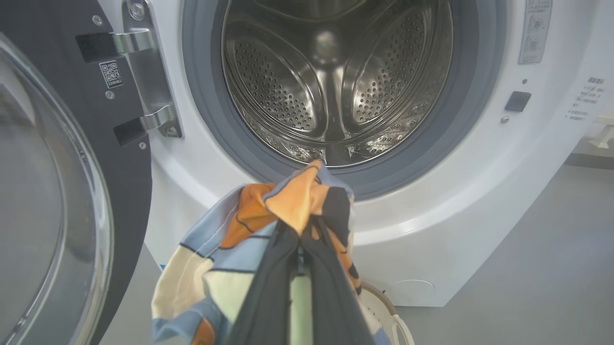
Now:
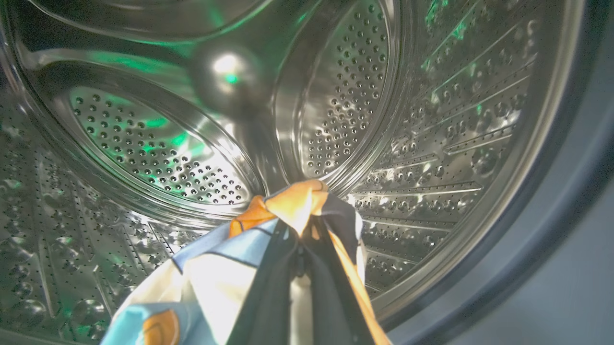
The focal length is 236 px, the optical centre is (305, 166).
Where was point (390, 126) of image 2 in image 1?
[415, 93]
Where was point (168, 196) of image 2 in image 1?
[268, 114]
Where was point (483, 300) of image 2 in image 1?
[420, 130]
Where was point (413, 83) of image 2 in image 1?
[434, 66]
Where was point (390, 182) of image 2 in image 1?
[407, 126]
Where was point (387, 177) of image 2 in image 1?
[406, 124]
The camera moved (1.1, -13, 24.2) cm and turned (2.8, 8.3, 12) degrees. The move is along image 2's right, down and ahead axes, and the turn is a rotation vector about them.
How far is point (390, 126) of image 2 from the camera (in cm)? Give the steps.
In image 1: (415, 93)
Lens distortion: small
With the camera's turn undone = (415, 93) rotated by (-2.8, -8.3, -12) degrees = (360, 92)
Disparity in y = 92 - 126 = -34 px
Pixels from centre = 92 - 166 = -74 px
Depth = (focal length × move down - pixels from centre × move ahead) / disparity = (236 × (-13) - (-74) × 24.2) / (-34) = (-3068 - (-1790.8)) / (-34) = -1277.2 / (-34) = 37.6 cm
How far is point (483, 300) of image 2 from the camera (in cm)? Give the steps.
In image 1: (420, 130)
Lens distortion: too large to triangulate
Estimated depth ≈ 11.5 cm
